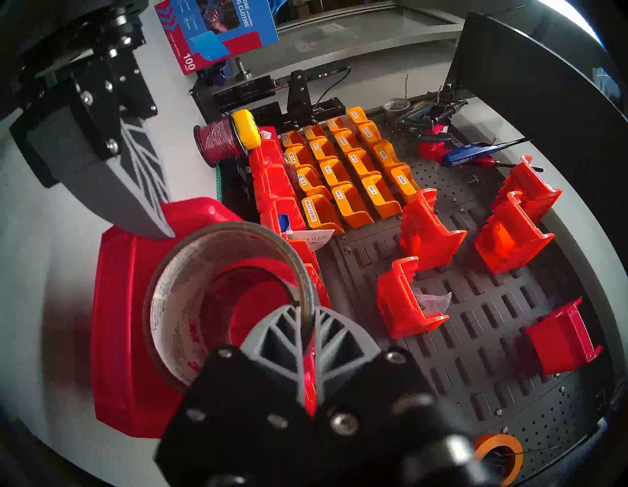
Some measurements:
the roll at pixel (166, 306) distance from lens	12 centimetres
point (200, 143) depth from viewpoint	48 centimetres
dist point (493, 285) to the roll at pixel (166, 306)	58 centimetres
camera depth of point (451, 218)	56 centimetres
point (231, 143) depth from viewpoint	49 centimetres
